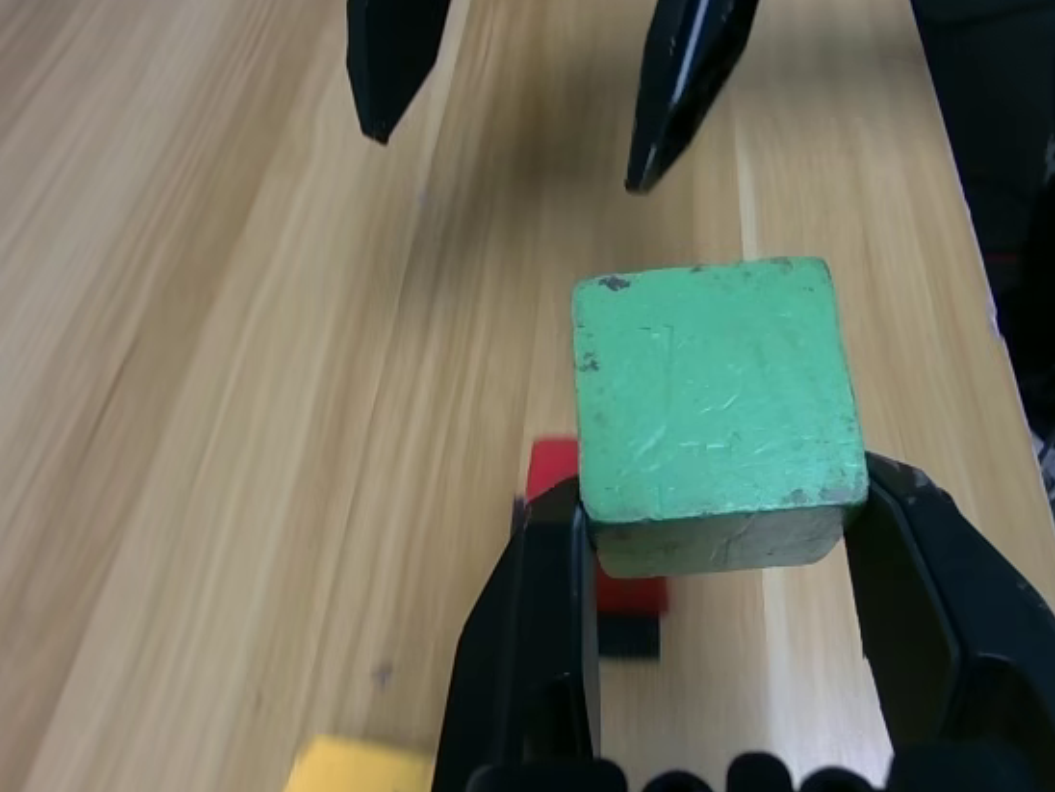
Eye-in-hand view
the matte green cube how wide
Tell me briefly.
Looks like 4.1 cm.
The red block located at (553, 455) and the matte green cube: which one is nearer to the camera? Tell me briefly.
I'd say the matte green cube.
